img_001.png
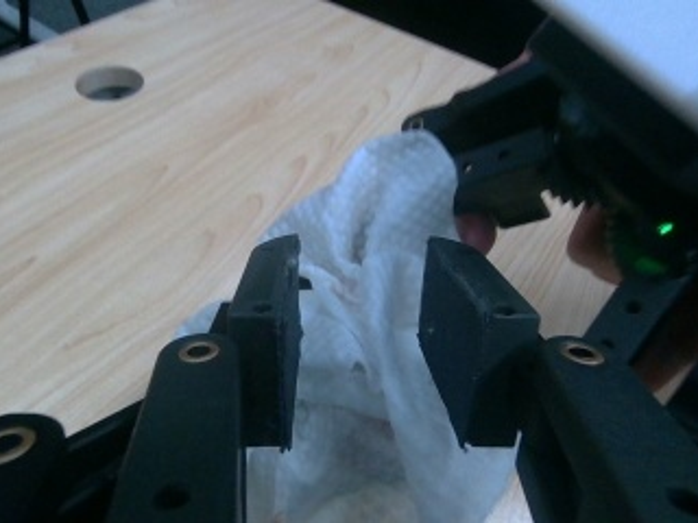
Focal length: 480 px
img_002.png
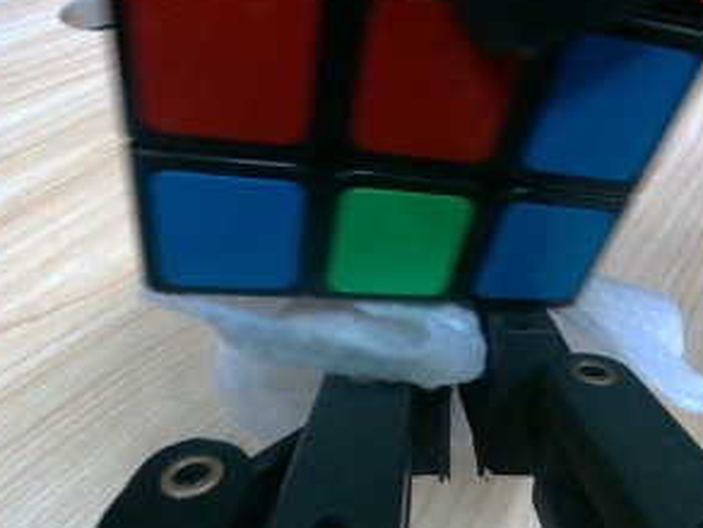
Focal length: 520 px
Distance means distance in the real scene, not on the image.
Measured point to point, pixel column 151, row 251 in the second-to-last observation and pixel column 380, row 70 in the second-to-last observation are 26 cm apart.
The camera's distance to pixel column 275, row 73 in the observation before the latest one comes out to 39 cm.
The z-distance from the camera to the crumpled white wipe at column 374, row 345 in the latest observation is 8 cm.
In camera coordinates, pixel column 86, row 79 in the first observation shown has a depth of 36 cm.
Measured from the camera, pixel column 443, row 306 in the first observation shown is 9 cm away.
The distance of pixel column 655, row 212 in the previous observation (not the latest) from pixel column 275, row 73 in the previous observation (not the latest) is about 34 cm.
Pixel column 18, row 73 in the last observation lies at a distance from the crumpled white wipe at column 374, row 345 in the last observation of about 27 cm.
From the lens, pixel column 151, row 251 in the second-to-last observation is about 26 cm away.
